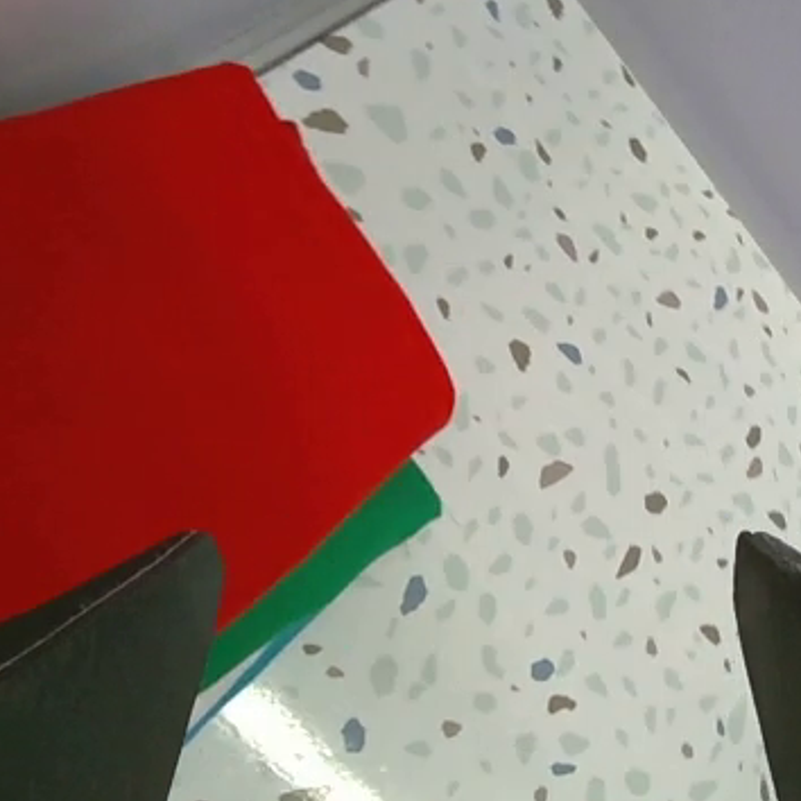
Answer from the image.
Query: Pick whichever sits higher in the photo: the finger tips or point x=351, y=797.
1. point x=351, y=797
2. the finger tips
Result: 2
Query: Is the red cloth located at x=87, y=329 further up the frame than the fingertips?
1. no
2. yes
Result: 2
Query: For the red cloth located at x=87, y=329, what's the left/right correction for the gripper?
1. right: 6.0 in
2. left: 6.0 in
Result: 2
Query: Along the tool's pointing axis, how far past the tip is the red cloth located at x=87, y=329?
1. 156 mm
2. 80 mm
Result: 1
